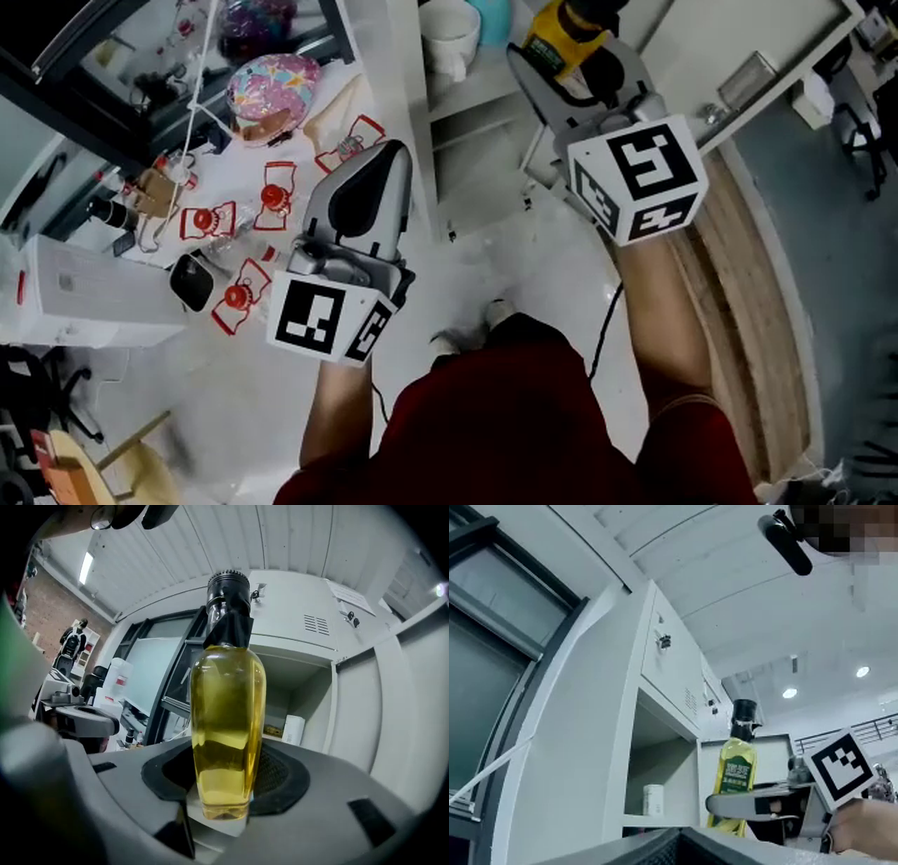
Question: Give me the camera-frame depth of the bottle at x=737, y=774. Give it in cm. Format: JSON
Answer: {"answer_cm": 20.3}

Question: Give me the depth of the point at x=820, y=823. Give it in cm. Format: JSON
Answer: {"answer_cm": 11.9}

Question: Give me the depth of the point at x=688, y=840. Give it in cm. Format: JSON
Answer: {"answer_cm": 7.6}

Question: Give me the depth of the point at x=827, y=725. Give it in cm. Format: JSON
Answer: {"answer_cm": 485.7}

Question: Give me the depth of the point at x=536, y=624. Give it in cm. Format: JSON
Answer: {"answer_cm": 114.2}

